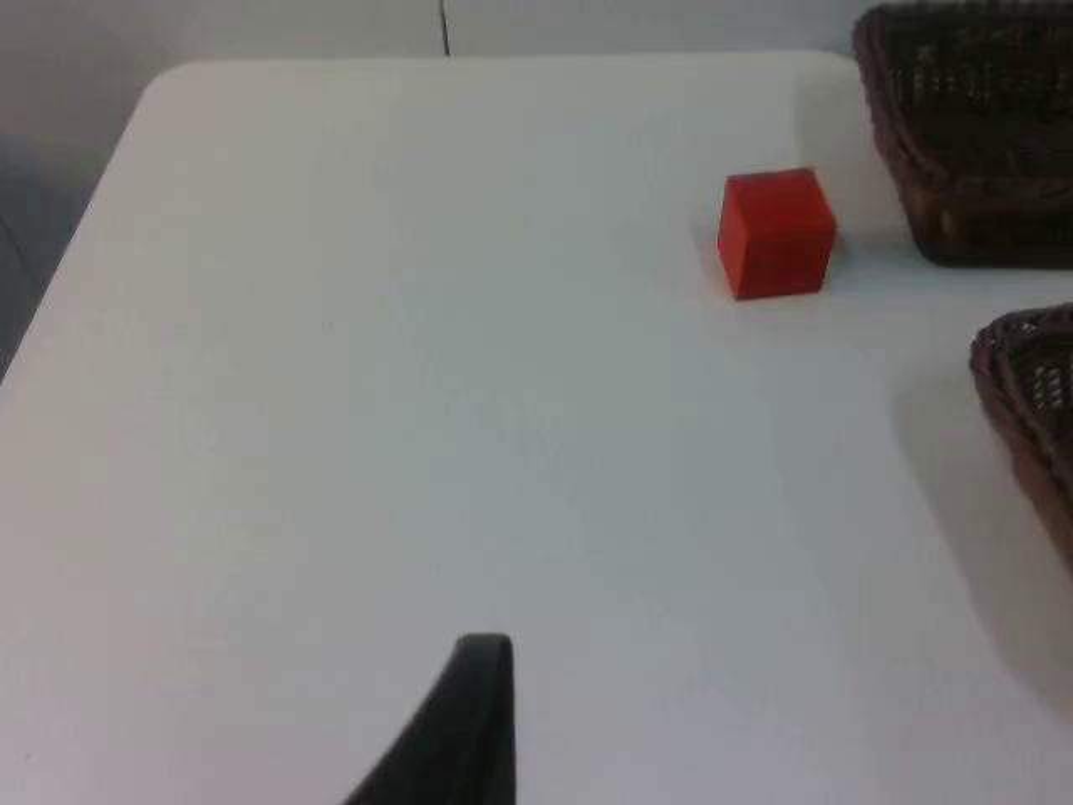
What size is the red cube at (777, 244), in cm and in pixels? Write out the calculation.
Actual span ≈ 6.6 cm
Edge pixels: (770, 173), (782, 293)
Apparent span = √((782 - 770)² + (293 - 173)²) = 121 px
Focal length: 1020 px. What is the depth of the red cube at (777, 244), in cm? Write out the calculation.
Distance = focal length · actual span / apparent span = 1020 · 6.6 / 121 = 55.6 cm
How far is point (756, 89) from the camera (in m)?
0.71
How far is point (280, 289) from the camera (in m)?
0.59
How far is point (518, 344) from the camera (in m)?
0.56
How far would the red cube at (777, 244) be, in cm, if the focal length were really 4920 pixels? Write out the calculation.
Distance = focal length · actual span / apparent span = 4920 · 6.6 / 121 = 268.4 cm
